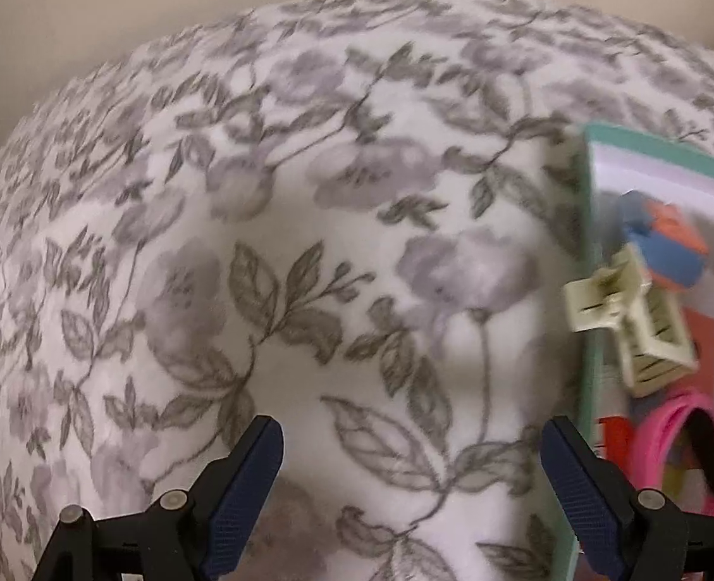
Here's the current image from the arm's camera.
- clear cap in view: no
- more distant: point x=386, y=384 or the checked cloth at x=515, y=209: checked cloth not visible
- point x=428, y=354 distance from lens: 164 millimetres
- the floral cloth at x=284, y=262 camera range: 199 millimetres
